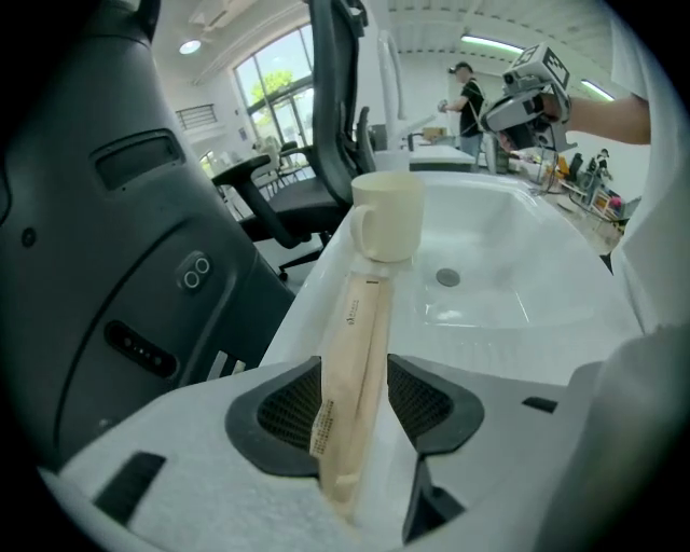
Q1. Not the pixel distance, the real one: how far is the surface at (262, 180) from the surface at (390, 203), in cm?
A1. I get 203.5 cm.

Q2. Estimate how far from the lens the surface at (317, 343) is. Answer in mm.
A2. I'd say 133 mm.

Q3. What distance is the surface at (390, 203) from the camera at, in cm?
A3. Close to 14.5 cm.

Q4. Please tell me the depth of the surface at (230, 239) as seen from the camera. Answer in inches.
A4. It's about 9.3 in away.

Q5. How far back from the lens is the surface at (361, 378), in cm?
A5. Maybe 11.4 cm.

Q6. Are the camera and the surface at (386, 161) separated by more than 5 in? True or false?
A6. true

